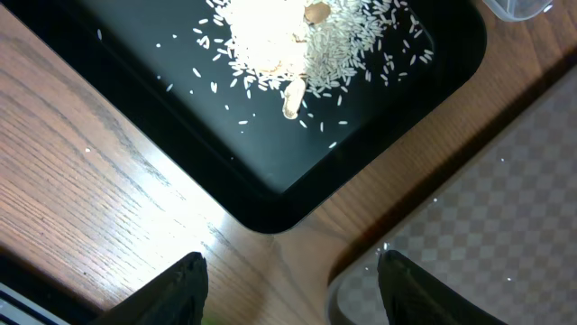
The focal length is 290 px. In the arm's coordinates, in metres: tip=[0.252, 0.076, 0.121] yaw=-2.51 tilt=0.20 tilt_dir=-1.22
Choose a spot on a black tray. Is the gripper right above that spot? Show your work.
Black tray: pixel (269, 170)
Spot straight below the gripper: (280, 162)
Offset right in the picture ≈ -0.008 m
Offset up in the picture ≈ -0.006 m
Picture right, in the arm's axes = (cos(yaw), sin(yaw)) = (cos(-2.51), sin(-2.51)) = (-0.807, -0.590)
Picture up, in the arm's axes = (-sin(yaw), cos(yaw)) = (0.590, -0.807)
Move = offset right · picture right + offset up · picture up = -0.008 · (-0.807, -0.590) + (-0.006) · (0.590, -0.807) = (0.003, 0.010) m
Target = tip + move = (0.252, 0.076) + (0.003, 0.010) = (0.255, 0.086) m
Distance to move = √(0.003² + 0.010²) = 0.010 m
Lined up (within 0.02 m)? 0.010 < 0.02, so yes
